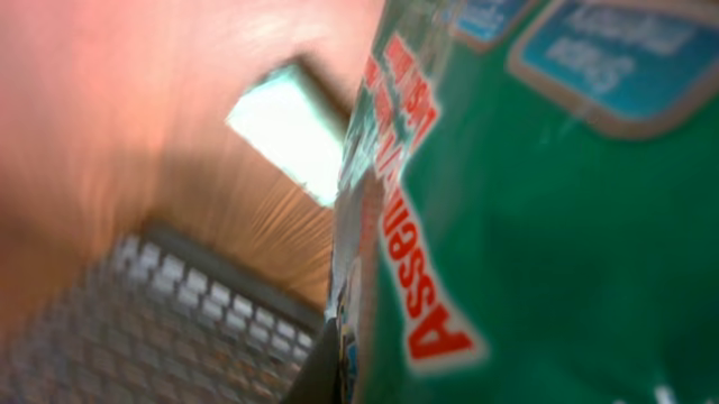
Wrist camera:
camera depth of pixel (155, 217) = 509 millimetres
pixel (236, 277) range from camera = 532 millimetres
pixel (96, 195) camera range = 519 millimetres
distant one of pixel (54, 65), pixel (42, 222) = pixel (42, 222)
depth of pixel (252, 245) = 484 millimetres
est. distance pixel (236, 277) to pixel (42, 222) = 430 millimetres
